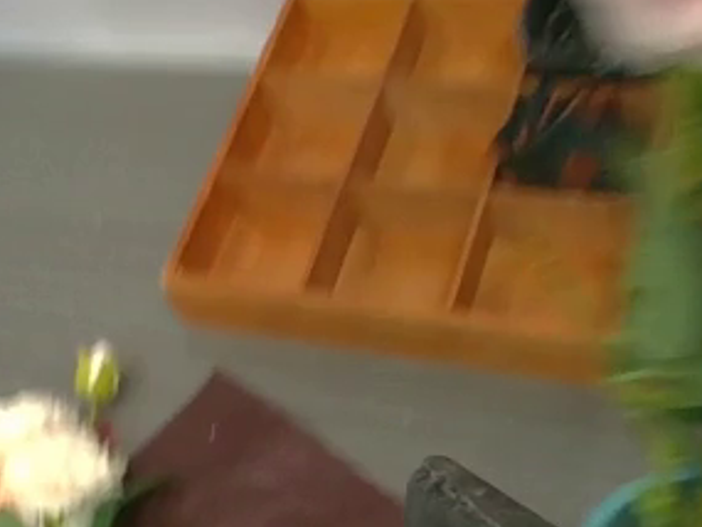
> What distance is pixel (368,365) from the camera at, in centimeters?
about 61.9 centimeters
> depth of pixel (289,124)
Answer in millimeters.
about 726 millimeters
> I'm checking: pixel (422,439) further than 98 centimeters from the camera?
no
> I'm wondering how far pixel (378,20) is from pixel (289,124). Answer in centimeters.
about 9.5 centimeters
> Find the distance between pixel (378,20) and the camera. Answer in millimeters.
about 750 millimeters
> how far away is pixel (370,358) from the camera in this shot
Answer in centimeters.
about 62.2 centimeters
